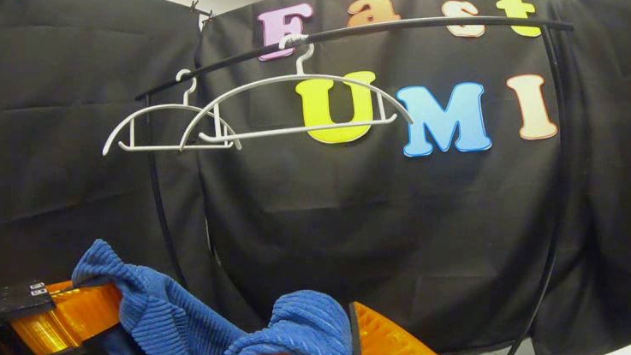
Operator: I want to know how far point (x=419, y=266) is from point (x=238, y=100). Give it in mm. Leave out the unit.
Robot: 1116
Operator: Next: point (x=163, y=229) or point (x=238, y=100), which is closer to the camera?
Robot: point (x=163, y=229)
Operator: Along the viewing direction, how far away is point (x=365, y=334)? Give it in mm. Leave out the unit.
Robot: 106
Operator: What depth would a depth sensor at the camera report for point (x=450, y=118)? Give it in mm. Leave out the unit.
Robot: 936
